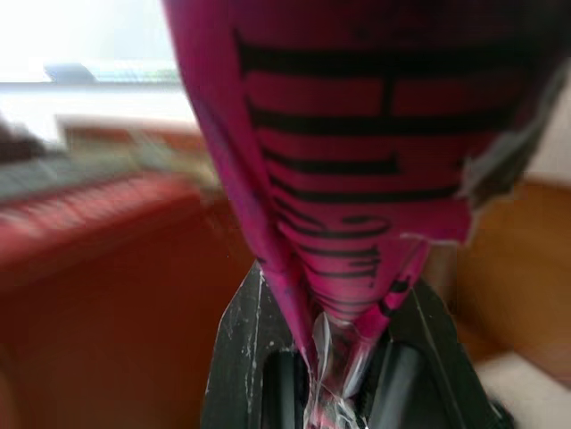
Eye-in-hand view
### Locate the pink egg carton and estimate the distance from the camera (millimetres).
not in this picture

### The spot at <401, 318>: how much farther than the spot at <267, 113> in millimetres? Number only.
21

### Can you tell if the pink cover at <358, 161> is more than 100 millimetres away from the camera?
no

